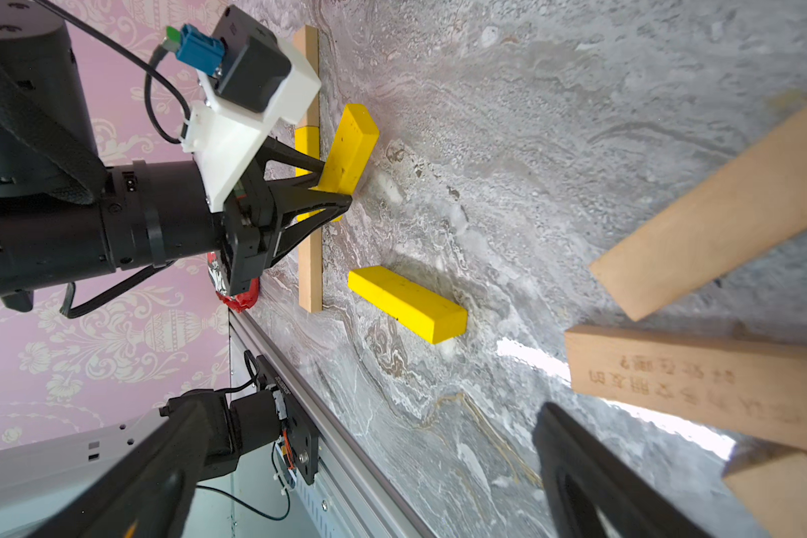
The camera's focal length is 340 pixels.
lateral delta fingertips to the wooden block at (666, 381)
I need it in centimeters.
right by 10.6 centimeters
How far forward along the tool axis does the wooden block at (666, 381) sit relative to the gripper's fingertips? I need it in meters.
0.024 meters
